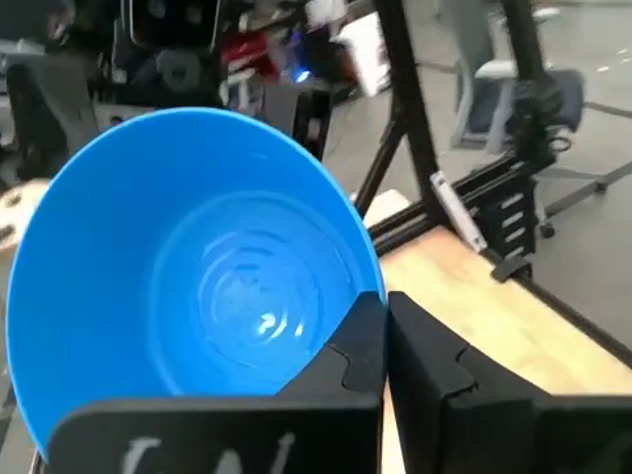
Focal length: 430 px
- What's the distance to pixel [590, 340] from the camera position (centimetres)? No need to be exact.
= 50
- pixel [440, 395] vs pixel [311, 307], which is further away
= pixel [311, 307]
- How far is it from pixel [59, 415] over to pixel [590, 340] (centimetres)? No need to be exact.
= 57
